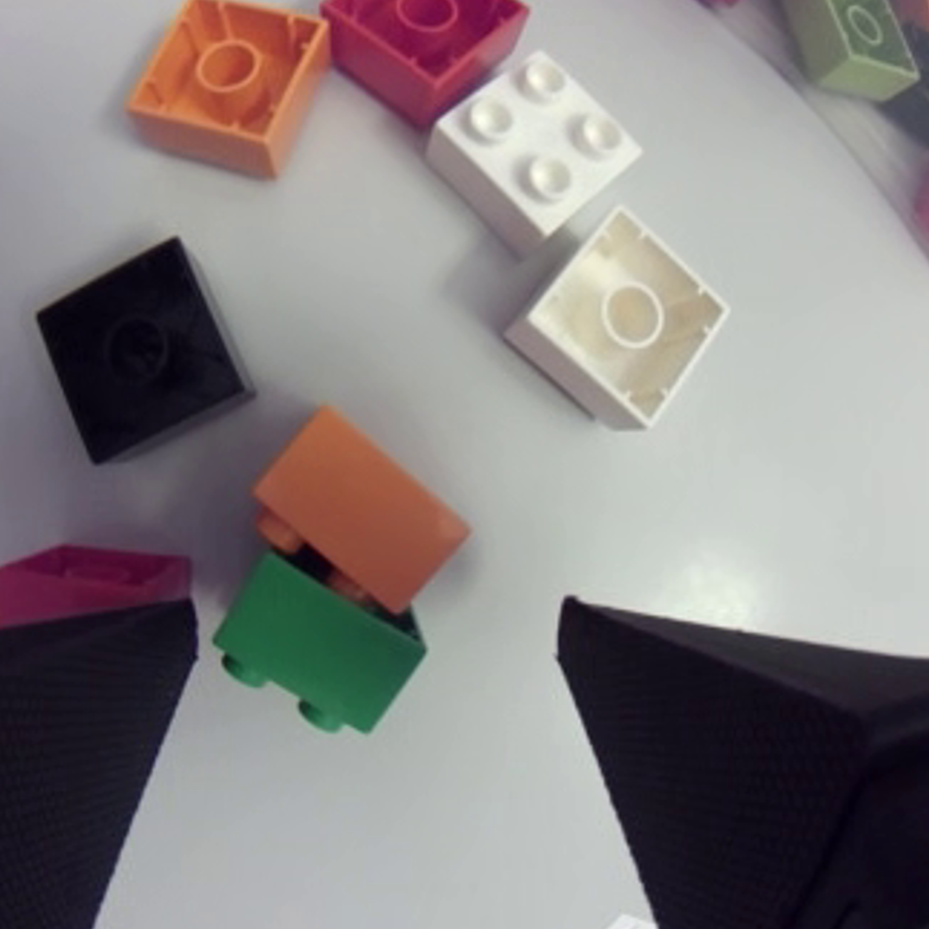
The depth of the orange brick located at x=363, y=510 is 0.106 m.
In real life, the green brick located at x=320, y=645 is about 0.031 m long.
The distance between the lens and the green brick located at x=320, y=645 is 0.103 m.
